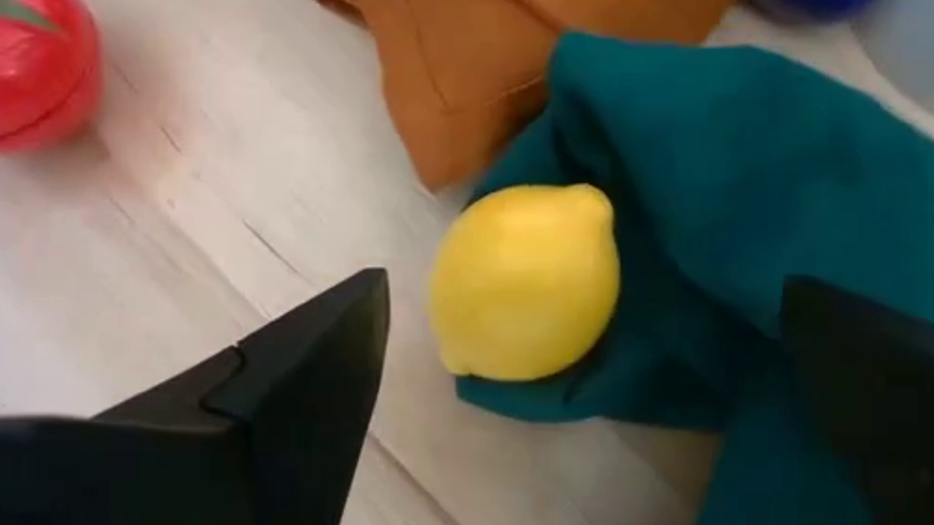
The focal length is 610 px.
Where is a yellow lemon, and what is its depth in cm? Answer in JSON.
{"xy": [525, 273], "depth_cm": 13.1}
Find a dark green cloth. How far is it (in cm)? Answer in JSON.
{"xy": [772, 182], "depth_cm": 13.0}
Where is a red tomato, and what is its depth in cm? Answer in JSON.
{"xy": [15, 77], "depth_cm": 14.0}
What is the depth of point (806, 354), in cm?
10.0
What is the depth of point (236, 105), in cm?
18.1
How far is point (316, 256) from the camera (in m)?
0.174
